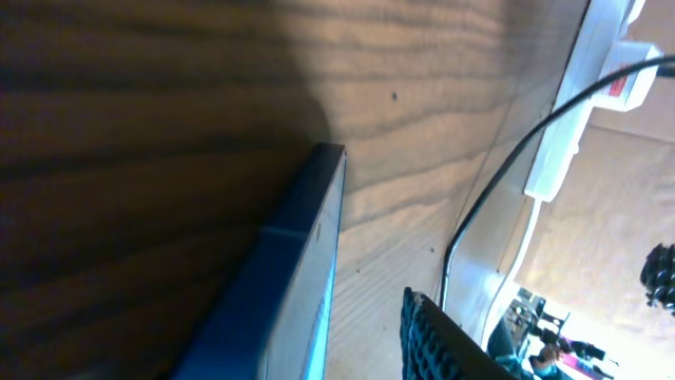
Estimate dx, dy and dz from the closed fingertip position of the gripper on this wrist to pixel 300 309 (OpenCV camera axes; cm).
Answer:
(-0.6, -1.3, -3.5)

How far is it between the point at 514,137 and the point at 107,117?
251 millimetres

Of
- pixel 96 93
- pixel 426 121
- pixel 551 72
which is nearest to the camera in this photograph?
pixel 96 93

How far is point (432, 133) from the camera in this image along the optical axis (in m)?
0.138

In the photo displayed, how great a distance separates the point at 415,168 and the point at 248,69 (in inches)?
3.46

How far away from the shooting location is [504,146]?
0.233 m

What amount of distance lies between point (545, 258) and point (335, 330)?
0.772 metres

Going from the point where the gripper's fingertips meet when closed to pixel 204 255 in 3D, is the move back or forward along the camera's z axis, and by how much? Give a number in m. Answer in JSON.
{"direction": "back", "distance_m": 0.022}

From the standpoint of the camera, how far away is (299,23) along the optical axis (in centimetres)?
7.1

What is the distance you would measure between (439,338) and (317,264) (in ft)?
0.096

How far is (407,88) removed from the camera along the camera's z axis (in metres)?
0.112

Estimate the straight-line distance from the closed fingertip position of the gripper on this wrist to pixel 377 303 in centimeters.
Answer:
6.8

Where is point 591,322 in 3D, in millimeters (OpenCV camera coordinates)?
(535, 281, 722)

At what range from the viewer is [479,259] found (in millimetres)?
301

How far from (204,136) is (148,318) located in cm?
3.8

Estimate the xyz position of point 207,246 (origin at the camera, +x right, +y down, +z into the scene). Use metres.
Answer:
(-0.029, 0.012, 0.074)

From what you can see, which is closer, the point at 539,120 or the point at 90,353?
the point at 90,353

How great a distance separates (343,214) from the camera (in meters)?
0.109

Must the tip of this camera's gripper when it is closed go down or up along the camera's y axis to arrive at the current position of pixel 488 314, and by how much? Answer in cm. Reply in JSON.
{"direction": "down", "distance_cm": 11.6}

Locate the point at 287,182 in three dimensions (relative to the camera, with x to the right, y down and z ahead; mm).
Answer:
(-13, -2, 85)

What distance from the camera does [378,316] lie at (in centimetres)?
16.5

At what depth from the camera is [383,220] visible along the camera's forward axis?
5.23 inches

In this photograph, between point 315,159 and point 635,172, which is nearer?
point 315,159

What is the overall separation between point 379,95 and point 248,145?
46 millimetres

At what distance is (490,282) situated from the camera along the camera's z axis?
393 mm

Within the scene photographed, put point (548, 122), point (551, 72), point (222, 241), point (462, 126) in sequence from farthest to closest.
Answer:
1. point (548, 122)
2. point (551, 72)
3. point (462, 126)
4. point (222, 241)

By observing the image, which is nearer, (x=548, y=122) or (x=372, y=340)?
(x=372, y=340)
